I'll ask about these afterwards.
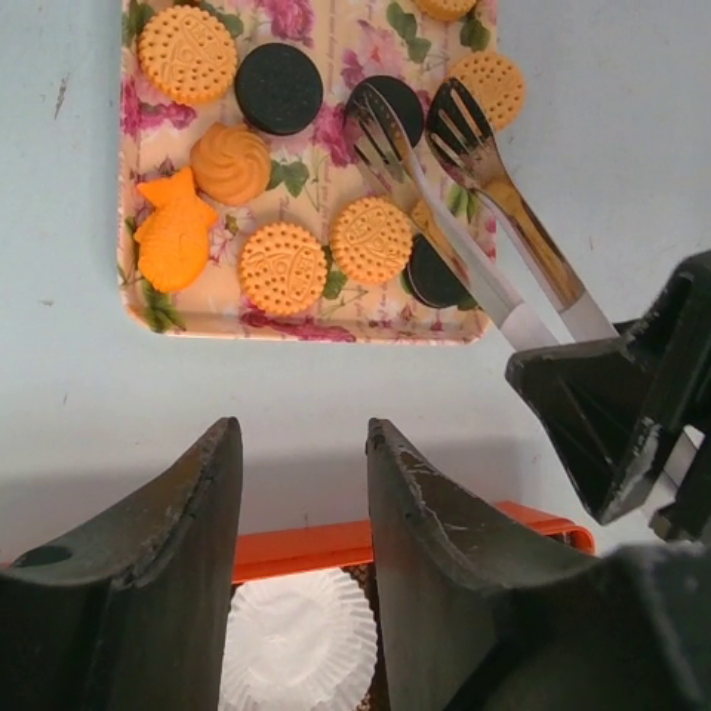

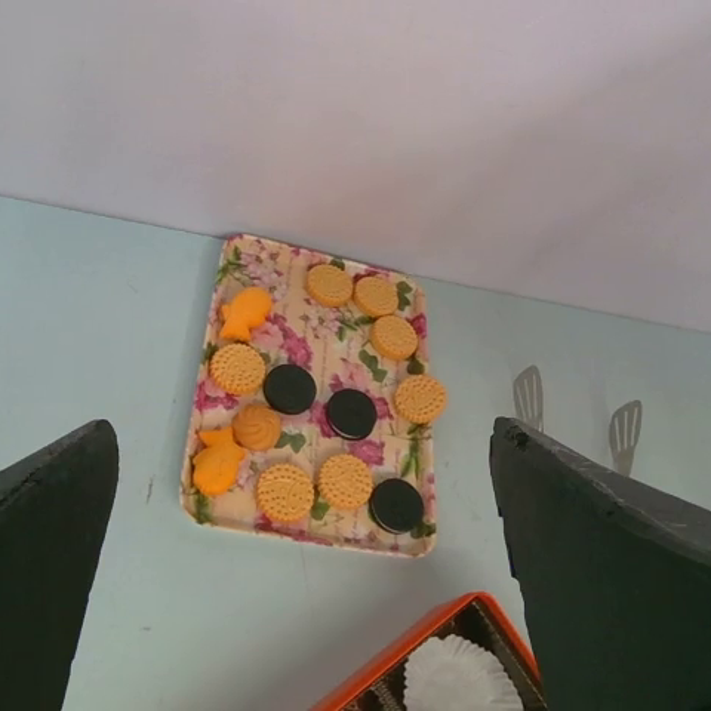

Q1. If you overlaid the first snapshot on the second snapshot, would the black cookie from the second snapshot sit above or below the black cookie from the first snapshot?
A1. below

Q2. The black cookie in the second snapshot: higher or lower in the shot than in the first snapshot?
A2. lower

